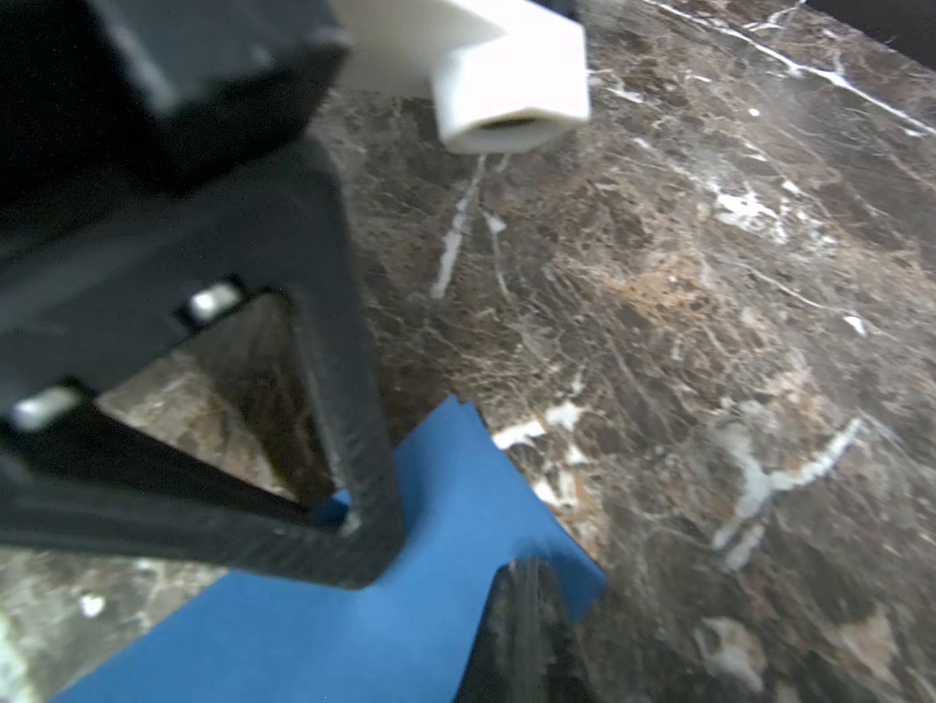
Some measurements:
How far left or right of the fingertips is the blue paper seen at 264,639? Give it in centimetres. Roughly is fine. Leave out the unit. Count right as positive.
-6
